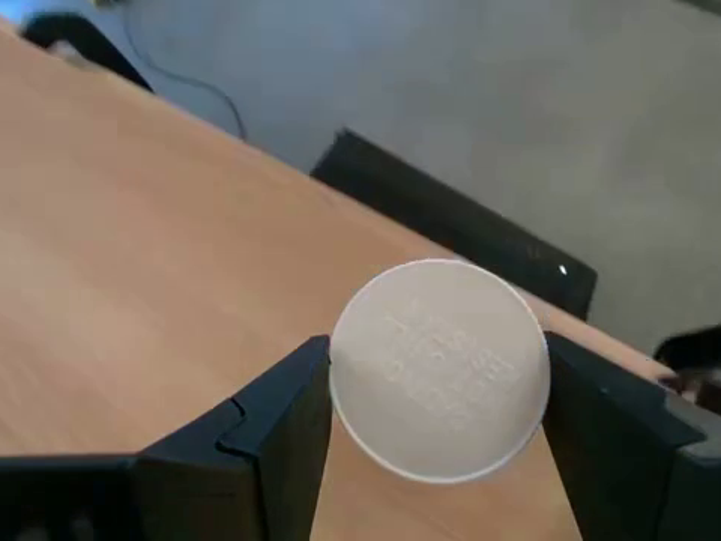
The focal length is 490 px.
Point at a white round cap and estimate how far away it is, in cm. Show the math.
Position in the image: (439, 353)
Endpoints: (439, 260), (439, 483)
Span in the image = 483 - 260 = 223 px
Physical span ≈ 4.3 cm
Distance = focal length × physical span / span in the image = 490 × 4.3 / 223 = 9.4 cm
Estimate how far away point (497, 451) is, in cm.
9.1
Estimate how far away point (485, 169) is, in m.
1.241
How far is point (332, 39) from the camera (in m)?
1.382
